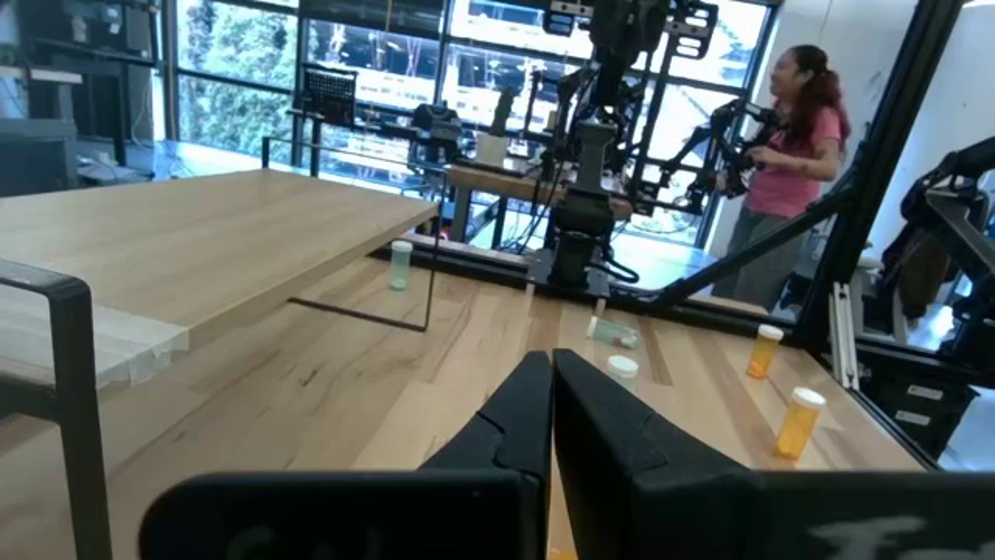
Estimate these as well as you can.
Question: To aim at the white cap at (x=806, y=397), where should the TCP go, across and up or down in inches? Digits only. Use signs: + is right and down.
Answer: 10.2, 7.5

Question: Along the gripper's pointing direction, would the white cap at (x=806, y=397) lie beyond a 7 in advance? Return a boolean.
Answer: True

